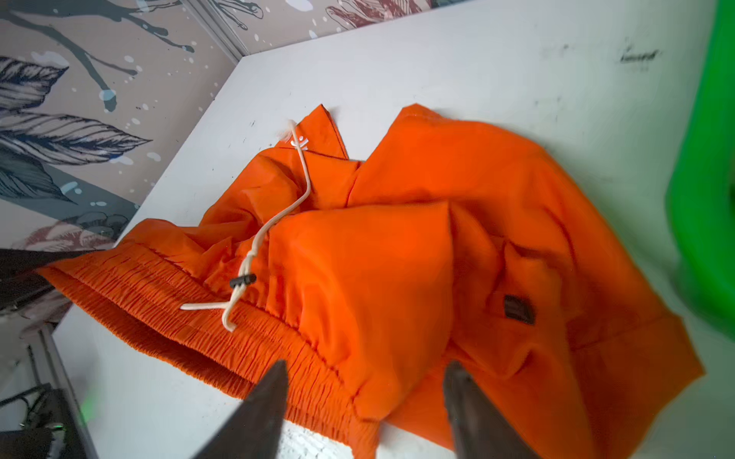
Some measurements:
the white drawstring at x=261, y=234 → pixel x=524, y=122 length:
28 cm
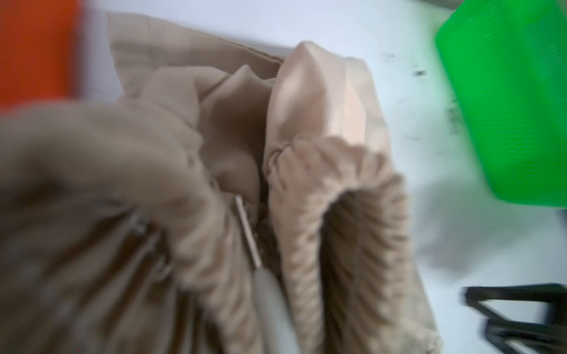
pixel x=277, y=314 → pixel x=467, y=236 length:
35 cm
